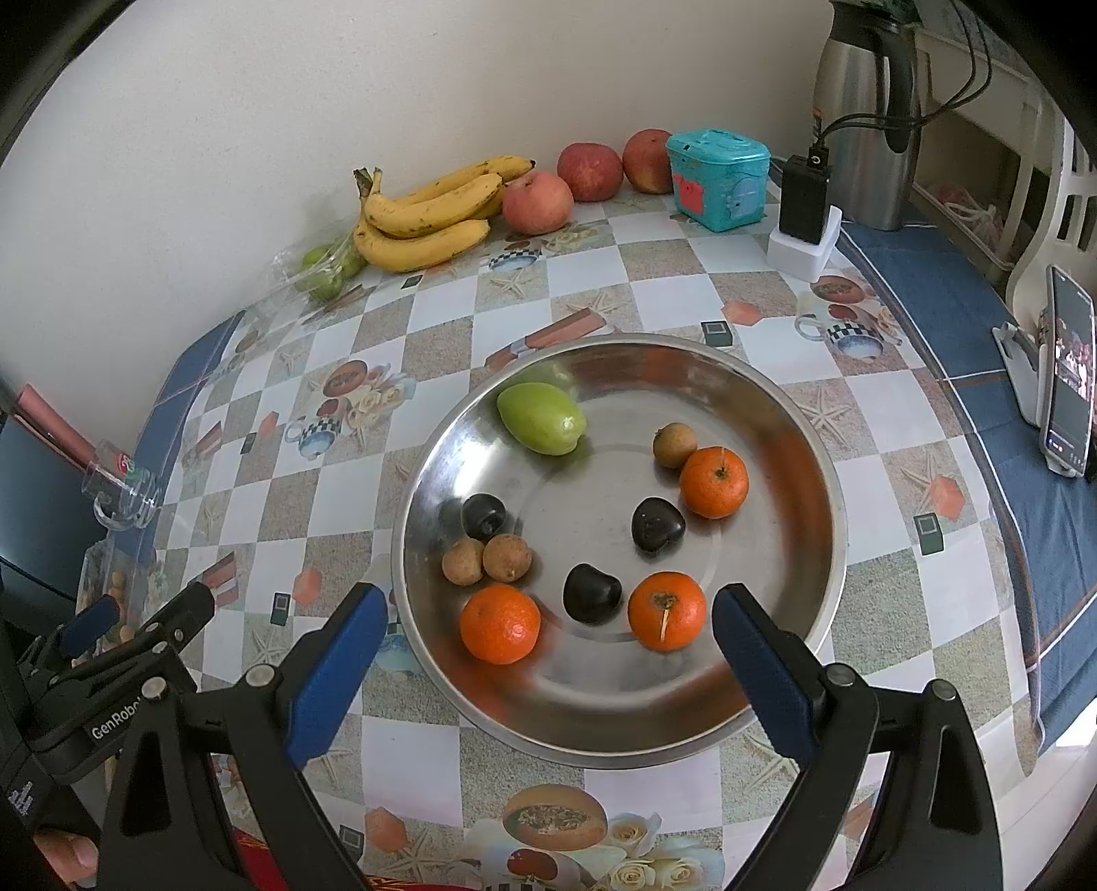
> Which side of the charger block at x=806, y=220 is the inner side, facing the green mango, in the image, right or left?
left
> Pulling the teal box at x=717, y=179 to centre it in the picture: is the leading edge its right or left side?
left
> If you pan a magnifier upward starting at the photo's bottom edge, which of the orange at x=667, y=612 or the green mango does it pass over first?
the orange
> Seen from the camera, does reaching the green mango from its right put the hand between the charger block at x=806, y=220 and the green mango?
yes
> Plotting raw top-origin pixel (x, y) centers on a standard y-up chart, which point sits nearer the chart's bottom, the green mango or the charger block at x=806, y=220?
the charger block
